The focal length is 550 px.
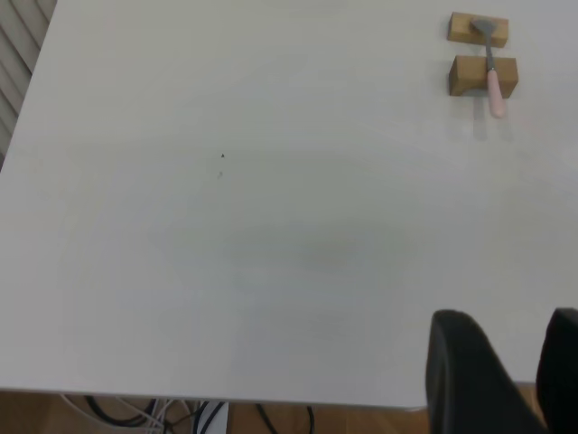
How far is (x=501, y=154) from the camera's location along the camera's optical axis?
0.552 metres

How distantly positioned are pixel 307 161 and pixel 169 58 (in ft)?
0.664

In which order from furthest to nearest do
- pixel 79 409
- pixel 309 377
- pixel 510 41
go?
pixel 79 409 → pixel 510 41 → pixel 309 377

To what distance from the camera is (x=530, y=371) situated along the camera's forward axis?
0.460 m

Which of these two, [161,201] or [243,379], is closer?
[243,379]

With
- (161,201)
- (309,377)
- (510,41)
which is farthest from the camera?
(510,41)

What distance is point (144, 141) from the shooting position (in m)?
0.567

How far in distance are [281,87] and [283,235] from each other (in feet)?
0.574

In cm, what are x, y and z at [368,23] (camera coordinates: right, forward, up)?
(8.4, 63.1, 22.6)

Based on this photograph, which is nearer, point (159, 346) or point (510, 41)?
point (159, 346)

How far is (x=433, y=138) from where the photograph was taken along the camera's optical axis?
1.844 ft

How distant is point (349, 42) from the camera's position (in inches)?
24.42

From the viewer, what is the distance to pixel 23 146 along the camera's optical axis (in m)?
0.566

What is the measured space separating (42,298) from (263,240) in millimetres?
201

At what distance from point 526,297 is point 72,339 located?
1.292 feet

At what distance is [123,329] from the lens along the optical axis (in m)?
0.481

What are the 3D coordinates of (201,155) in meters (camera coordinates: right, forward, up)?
(-0.094, 0.558, 0.068)

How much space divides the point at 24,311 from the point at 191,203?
0.173m

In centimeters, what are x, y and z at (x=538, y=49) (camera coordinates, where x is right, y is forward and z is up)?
(26.6, 61.0, 19.0)

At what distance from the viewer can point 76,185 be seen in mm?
545

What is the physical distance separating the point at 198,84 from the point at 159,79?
43 mm

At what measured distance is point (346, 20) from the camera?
0.635m

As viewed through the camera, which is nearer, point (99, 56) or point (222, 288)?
point (222, 288)
